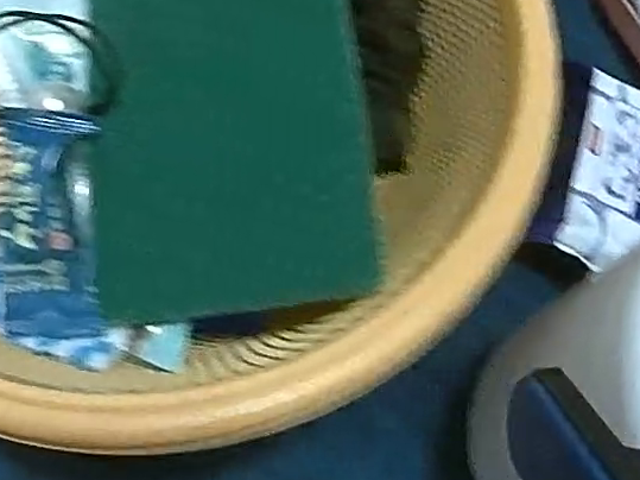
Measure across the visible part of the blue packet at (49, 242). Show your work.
Actual size ≈ 7.9 cm
Endpoints: (43, 110), (54, 338)
Size in pixels = sqrt((54 - 43)^2 + (338 - 110)^2) = 228 px
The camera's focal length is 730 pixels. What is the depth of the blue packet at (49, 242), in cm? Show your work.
Distance = focal length * actual size / size in pixels = 730 * 7.9 / 228 = 25.3 cm
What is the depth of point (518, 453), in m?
0.10
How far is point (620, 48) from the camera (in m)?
0.35
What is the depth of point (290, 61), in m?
0.24
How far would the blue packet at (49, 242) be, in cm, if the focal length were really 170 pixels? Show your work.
Distance = focal length * actual size / size in pixels = 170 * 7.9 / 228 = 5.9 cm
